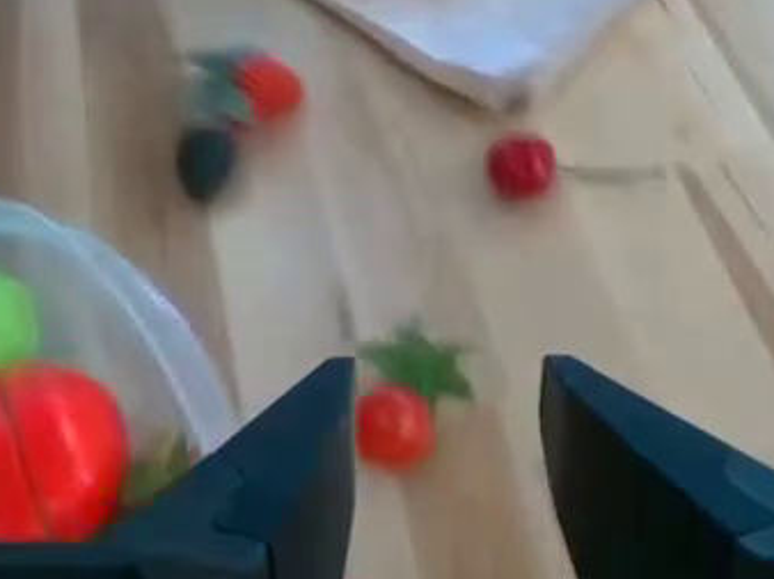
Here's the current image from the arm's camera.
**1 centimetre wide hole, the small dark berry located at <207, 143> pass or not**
nope

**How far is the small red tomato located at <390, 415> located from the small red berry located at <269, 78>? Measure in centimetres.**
13.9 centimetres

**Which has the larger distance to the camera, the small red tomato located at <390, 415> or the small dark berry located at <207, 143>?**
the small dark berry

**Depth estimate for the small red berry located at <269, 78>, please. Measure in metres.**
0.286 metres

